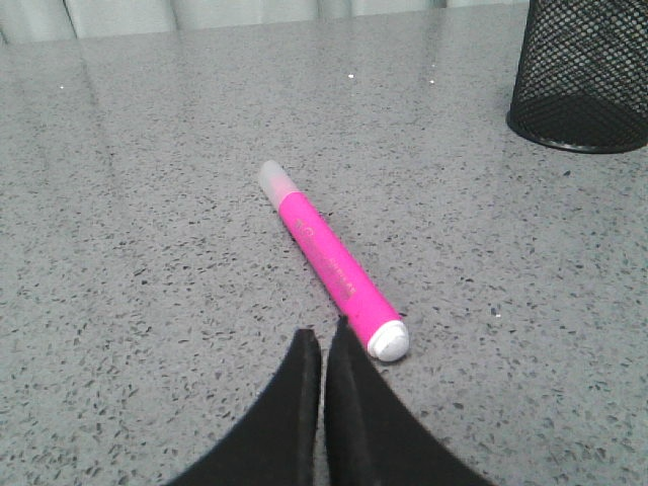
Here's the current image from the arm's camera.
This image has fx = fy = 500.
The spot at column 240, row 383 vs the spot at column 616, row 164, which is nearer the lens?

the spot at column 240, row 383

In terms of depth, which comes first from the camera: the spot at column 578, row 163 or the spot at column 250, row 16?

the spot at column 578, row 163

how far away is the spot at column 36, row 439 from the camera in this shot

0.149 m

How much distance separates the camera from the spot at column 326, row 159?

0.290 m

